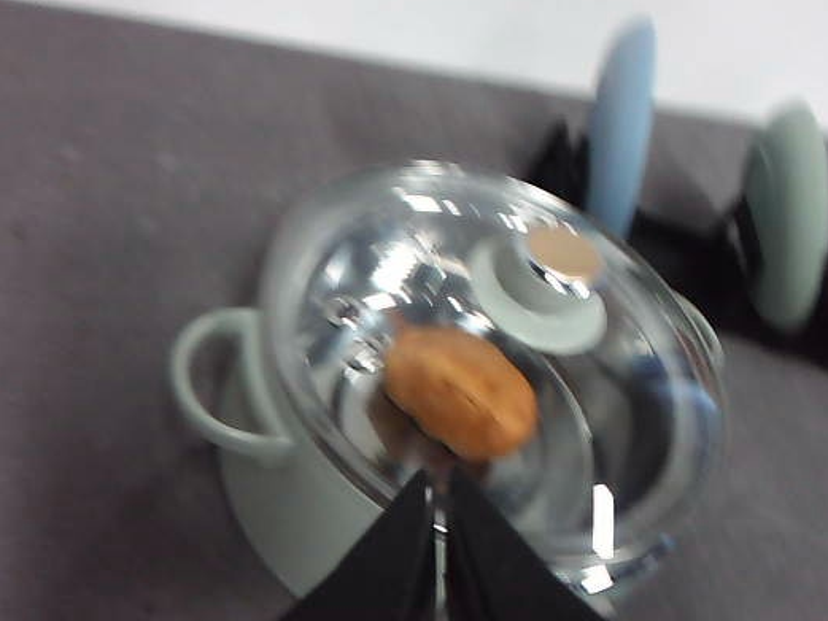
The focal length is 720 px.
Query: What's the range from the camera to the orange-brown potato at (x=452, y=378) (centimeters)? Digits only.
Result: 38.3
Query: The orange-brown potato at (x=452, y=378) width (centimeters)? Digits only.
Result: 6.1
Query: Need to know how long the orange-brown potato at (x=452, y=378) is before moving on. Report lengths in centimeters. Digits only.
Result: 9.0
